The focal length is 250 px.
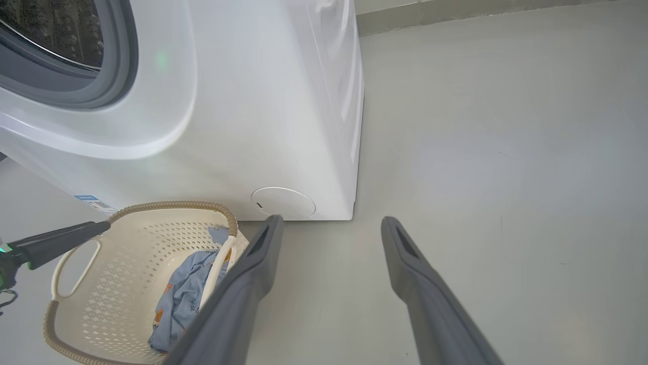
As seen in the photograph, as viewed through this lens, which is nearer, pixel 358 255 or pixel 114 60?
pixel 114 60

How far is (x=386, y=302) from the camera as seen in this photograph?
360 millimetres

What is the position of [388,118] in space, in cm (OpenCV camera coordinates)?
(15.6, -14.9, 59.3)

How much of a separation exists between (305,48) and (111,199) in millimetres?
515

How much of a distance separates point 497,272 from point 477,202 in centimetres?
11.8

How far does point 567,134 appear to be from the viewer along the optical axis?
0.445 meters

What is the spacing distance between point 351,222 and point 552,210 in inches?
12.60

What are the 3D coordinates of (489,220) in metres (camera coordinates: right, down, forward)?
(0.269, 0.064, 0.392)

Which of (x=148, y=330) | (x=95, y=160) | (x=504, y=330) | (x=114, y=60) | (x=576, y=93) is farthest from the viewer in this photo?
(x=576, y=93)

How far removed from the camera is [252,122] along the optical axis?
0.897ft

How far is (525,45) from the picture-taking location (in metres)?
0.620

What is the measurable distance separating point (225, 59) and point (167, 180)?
26.8cm

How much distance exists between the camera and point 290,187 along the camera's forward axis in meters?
0.373

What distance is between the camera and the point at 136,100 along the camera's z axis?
292 mm

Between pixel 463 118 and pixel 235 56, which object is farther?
pixel 463 118

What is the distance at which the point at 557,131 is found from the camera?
1.491 ft

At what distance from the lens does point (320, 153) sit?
0.992 ft

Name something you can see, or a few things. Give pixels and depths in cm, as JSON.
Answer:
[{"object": "darker grey strip", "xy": [481, 12], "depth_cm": 73.7}]
